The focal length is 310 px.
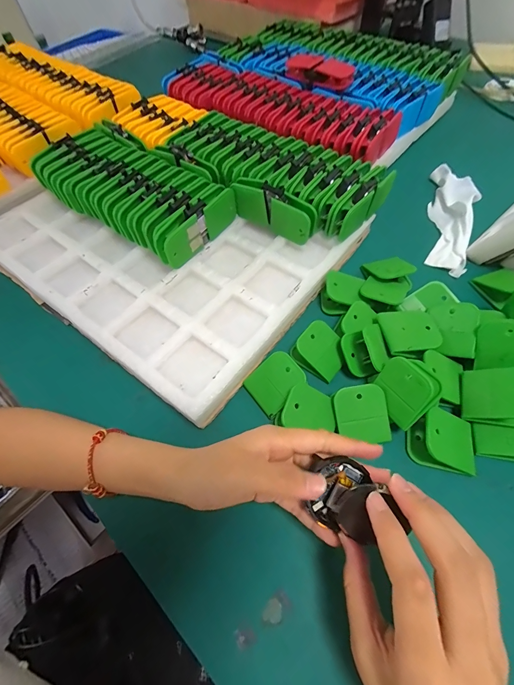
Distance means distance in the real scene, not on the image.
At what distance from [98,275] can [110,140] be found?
22.5 centimetres

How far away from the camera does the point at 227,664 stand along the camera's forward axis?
0.217 meters

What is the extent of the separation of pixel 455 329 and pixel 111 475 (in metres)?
0.340

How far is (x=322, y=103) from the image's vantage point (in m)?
0.480

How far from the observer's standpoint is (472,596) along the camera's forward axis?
0.143m

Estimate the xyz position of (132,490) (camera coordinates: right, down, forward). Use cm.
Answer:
(-9.7, 11.5, 24.1)

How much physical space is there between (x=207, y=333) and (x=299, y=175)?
232 mm

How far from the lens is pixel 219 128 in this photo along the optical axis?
446mm

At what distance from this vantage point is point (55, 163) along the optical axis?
0.417m

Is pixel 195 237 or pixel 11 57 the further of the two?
pixel 11 57

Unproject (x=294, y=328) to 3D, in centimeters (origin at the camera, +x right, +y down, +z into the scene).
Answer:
(4.4, -1.6, 36.0)

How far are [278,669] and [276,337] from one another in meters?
0.264

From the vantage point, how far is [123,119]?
48.1 centimetres

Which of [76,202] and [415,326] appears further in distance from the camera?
[76,202]

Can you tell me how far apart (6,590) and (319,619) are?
1.891ft

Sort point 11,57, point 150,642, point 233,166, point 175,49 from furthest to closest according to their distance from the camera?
point 175,49 > point 11,57 > point 233,166 > point 150,642

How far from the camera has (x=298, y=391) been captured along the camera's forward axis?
0.286 meters

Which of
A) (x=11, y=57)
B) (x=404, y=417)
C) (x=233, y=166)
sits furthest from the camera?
(x=11, y=57)

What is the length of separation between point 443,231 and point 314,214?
0.653 feet

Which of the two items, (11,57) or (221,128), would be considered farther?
(11,57)

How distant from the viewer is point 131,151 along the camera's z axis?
425 mm

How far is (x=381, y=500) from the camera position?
0.181 metres

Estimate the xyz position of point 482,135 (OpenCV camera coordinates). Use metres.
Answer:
(0.495, -0.456, 0.680)
